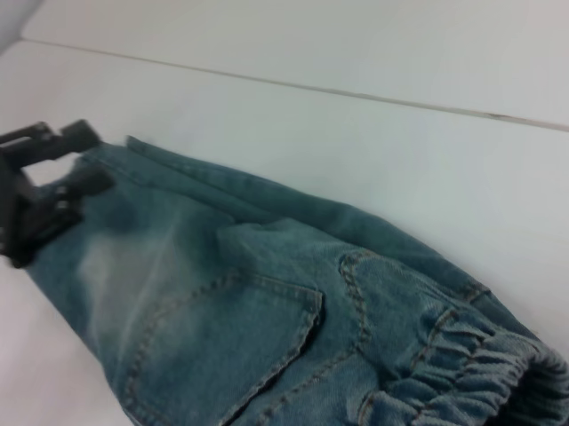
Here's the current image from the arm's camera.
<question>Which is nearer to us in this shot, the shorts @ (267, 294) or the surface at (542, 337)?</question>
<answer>The surface at (542, 337), I think.</answer>
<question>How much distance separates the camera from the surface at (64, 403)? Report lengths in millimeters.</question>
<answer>The depth is 427mm.</answer>
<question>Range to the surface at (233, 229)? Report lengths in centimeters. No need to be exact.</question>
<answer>The surface at (233, 229) sits about 40cm away.</answer>
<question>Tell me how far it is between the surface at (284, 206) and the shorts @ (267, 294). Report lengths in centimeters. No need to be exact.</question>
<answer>~8cm</answer>
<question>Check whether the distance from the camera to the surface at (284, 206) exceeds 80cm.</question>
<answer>nope</answer>
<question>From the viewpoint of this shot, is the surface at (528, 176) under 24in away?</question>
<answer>yep</answer>
